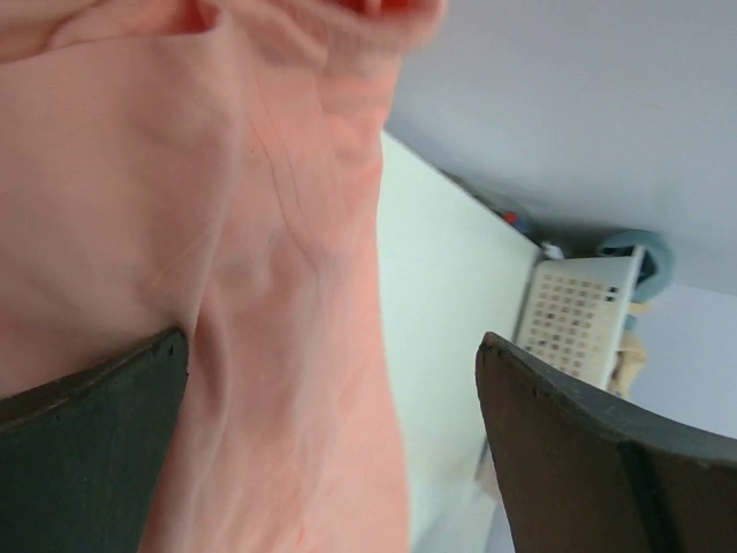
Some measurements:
What's the depth of the point at column 645, row 379 in this frame?
1. 729 mm
2. 356 mm
3. 174 mm
4. 1494 mm
1.
What's the depth of the point at column 202, row 99 in this frame?
1. 258 mm
2. 538 mm
3. 59 mm
4. 124 mm
4.
What's the depth of the point at column 547, row 303 in this frame?
1. 569 mm
2. 952 mm
1.
